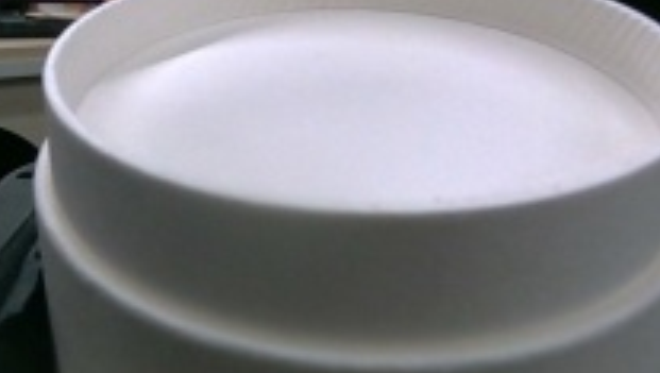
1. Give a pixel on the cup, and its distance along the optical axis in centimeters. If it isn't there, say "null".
(374,247), 5.0 cm
